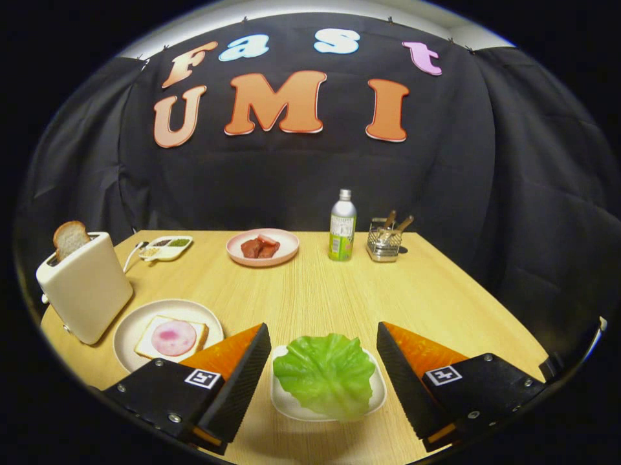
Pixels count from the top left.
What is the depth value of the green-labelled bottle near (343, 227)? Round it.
50 centimeters
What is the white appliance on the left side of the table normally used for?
Toasting bread.
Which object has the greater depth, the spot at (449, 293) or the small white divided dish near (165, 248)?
the small white divided dish near (165, 248)
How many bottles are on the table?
There is one bottle on the table.
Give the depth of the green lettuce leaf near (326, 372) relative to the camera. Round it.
19 centimeters
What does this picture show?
A gripper reaches over a wooden table set with food, plates and a few kitchen items, with colourful letters hung on a black curtain behind it.
